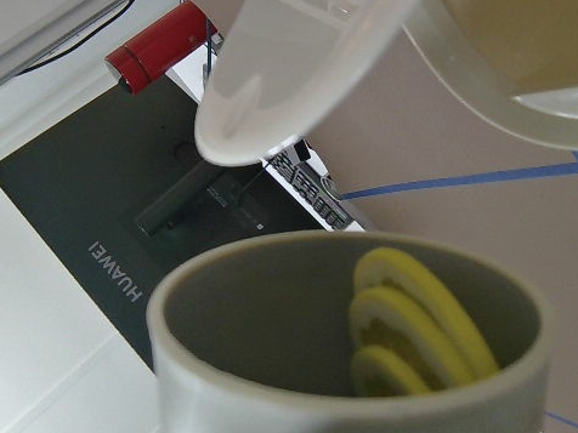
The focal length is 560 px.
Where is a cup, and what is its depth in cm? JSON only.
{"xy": [248, 323], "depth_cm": 14.6}
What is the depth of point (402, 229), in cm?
71.1
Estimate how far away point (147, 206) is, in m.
0.84
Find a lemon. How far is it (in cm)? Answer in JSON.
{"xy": [385, 266], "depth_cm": 13.4}
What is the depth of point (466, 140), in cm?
47.6
